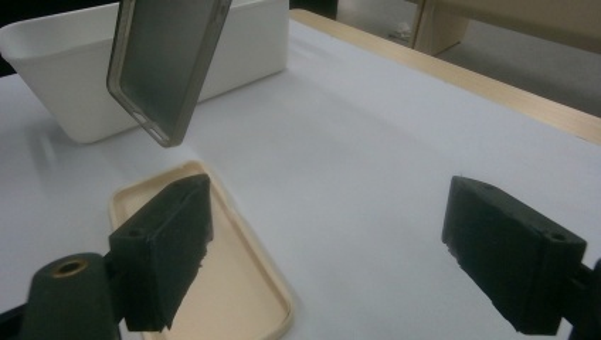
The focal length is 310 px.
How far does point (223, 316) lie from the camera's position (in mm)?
187

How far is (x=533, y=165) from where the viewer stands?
0.892 feet

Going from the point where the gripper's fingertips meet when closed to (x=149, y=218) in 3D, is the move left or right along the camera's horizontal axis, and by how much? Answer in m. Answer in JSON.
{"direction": "left", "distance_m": 0.043}

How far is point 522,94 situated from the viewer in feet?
1.28

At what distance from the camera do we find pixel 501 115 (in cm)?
32.6

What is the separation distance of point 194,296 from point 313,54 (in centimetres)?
35.2

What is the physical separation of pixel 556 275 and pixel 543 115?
0.38 m

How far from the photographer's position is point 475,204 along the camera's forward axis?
8.3cm

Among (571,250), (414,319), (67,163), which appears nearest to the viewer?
(571,250)

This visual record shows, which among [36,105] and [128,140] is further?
[36,105]

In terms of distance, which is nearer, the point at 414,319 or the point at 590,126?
the point at 414,319

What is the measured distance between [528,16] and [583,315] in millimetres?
1723

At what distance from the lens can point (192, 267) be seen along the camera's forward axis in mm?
82

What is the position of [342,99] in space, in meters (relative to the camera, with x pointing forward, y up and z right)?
(0.355, 0.080, 0.049)

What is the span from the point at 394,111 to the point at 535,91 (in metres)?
1.72

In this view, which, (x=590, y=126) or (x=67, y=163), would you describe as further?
(x=590, y=126)

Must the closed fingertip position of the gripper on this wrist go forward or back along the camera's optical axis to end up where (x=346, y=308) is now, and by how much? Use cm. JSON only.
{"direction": "forward", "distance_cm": 7.8}

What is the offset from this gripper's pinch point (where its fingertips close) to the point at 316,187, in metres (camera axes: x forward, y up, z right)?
(0.150, -0.009, 0.005)

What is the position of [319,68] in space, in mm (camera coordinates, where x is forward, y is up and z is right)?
(407, 133, 26)

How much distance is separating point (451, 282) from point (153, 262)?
0.643ft

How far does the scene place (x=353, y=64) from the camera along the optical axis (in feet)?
1.36

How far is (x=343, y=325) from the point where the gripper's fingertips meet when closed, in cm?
11.4

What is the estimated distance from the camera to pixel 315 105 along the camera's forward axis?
34.8 centimetres

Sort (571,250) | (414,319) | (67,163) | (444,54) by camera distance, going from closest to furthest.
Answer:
(571,250) → (414,319) → (67,163) → (444,54)

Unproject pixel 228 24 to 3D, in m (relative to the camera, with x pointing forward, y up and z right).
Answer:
(0.321, 0.151, -0.074)

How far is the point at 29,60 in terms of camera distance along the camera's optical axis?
0.24 metres

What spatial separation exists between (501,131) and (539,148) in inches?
1.40
